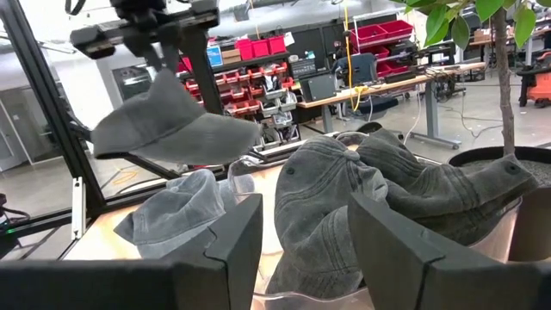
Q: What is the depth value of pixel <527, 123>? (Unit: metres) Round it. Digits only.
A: 3.07
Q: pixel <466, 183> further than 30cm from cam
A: no
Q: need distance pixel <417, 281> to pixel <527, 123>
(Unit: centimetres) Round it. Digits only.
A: 409
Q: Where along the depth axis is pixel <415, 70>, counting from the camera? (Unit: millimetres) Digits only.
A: 2865
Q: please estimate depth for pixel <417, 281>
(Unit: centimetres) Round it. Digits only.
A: 6
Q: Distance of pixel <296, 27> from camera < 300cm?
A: no
